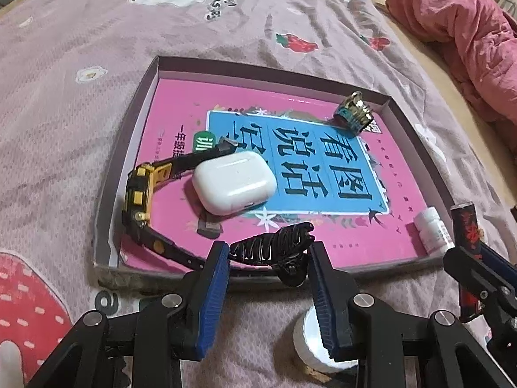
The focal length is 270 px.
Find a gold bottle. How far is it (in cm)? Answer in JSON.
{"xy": [358, 111], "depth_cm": 27.7}
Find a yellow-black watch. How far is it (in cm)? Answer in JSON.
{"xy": [141, 193], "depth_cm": 13.9}
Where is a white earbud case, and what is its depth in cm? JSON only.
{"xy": [234, 186], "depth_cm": 18.9}
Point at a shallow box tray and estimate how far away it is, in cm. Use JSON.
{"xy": [134, 123], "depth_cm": 20.5}
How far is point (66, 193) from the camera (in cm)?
16.4
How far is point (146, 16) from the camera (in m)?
0.335
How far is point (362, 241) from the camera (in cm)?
21.3
